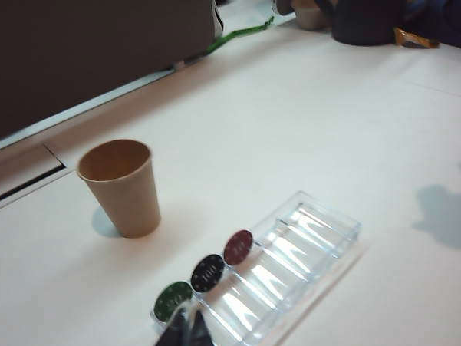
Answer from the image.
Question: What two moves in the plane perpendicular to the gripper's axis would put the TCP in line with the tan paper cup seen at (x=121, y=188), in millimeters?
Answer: left by 90; down by 87

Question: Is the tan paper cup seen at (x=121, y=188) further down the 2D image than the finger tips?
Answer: no

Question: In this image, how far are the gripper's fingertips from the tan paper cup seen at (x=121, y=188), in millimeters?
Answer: 260

